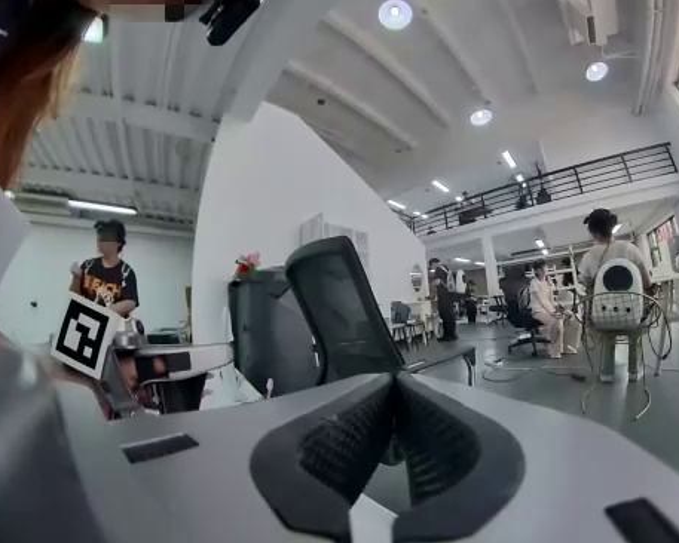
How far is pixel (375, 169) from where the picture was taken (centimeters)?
761cm.
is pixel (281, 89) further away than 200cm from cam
Yes.
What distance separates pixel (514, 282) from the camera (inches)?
98in.
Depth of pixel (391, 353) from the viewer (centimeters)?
54cm.
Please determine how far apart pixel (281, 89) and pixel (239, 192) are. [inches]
194in.
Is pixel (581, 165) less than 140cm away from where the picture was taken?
No.
